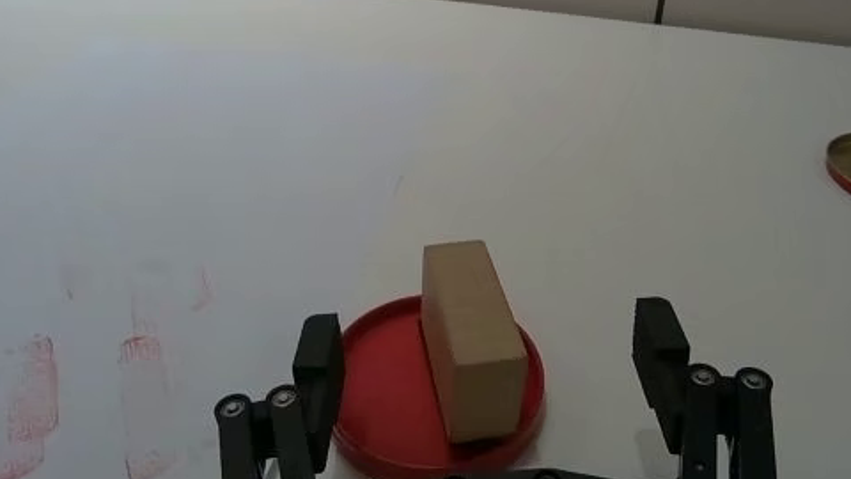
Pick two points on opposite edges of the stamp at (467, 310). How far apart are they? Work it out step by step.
Physical span ≈ 5.3 cm
Endpoints: (454, 242), (493, 438)
Span in the image = √((493 - 454)² + (438 - 242)²) = 200 px
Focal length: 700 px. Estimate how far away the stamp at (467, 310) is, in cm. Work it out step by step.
Distance = focal length · physical span / span in the image = 700 · 5.3 / 200 = 18.6 cm
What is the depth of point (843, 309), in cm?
24.4
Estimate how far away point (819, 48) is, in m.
0.447
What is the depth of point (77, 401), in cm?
20.2
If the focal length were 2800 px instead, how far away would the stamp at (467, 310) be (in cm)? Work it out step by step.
Distance = focal length · physical span / span in the image = 2800 · 5.3 / 200 = 74.2 cm
